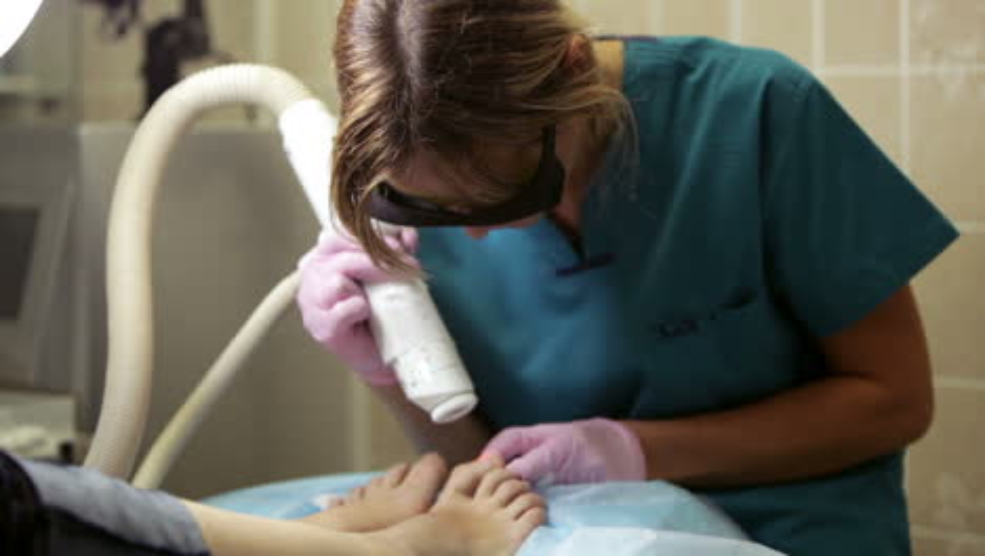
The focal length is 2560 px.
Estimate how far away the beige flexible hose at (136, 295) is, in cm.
223.3
